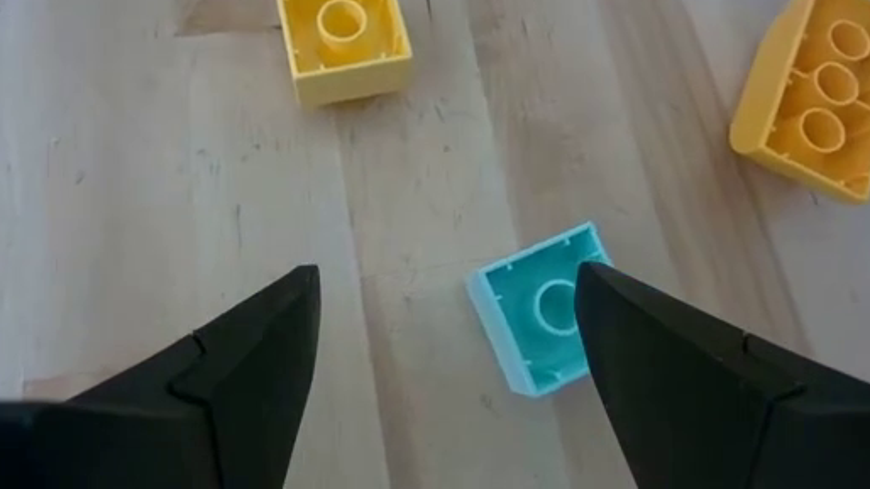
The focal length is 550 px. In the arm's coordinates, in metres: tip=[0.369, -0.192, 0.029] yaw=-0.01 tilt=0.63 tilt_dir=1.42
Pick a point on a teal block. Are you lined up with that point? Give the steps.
Teal block: at (537, 315)
Going straight down, the gripper lands at: (424, 302)
Error right in the picture: about 0.024 m
Error up in the picture: about -0.005 m
Picture right, in the arm's axes = (cos(yaw), sin(yaw)) = (cos(-0.01), sin(-0.01)) = (1.000, -0.010)
Picture up, in the arm's axes = (-sin(yaw), cos(yaw)) = (0.010, 1.000)
Move = error right * picture right + error up * picture up = 0.024 * (1.000, -0.010) + (-0.005) * (0.010, 1.000) = (0.024, -0.005) m
New position = tip + move = (0.369, -0.192) + (0.024, -0.005) = (0.393, -0.197) m
Length of the move = sqrt(0.024^2 + (-0.005)^2) = 0.025 m
Lined up (within 0.02 m)? 0.025 >= 0.02, so no
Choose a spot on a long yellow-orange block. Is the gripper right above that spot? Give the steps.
Long yellow-orange block: at (823, 87)
Going straight down, the gripper lands at: (424, 302)
Error right in the picture: about 0.115 m
Error up in the picture: about 0.060 m
Picture right, in the arm's axes = (cos(yaw), sin(yaw)) = (cos(-0.01), sin(-0.01)) = (1.000, -0.010)
Picture up, in the arm's axes = (-sin(yaw), cos(yaw)) = (0.010, 1.000)
Move = error right * picture right + error up * picture up = 0.115 * (1.000, -0.010) + 0.060 * (0.010, 1.000) = (0.116, 0.059) m
New position = tip + move = (0.369, -0.192) + (0.116, 0.059) = (0.485, -0.133) m
Length of the move = sqrt(0.116^2 + 0.059^2) = 0.130 m
Lined up (within 0.02 m)? 0.130 >= 0.02, so no
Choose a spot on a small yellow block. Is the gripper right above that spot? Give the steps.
Small yellow block: at (344, 32)
Going straight down, the gripper lands at: (424, 302)
Error right in the picture: about -0.023 m
Error up in the picture: about 0.071 m
Picture right, in the arm's axes = (cos(yaw), sin(yaw)) = (cos(-0.01), sin(-0.01)) = (1.000, -0.010)
Picture up, in the arm's axes = (-sin(yaw), cos(yaw)) = (0.010, 1.000)
Move = error right * picture right + error up * picture up = -0.023 * (1.000, -0.010) + 0.071 * (0.010, 1.000) = (-0.022, 0.071) m
New position = tip + move = (0.369, -0.192) + (-0.022, 0.071) = (0.347, -0.121) m
Length of the move = sqrt((-0.022)^2 + 0.071^2) = 0.074 m
Lined up (within 0.02 m)? 0.074 >= 0.02, so no
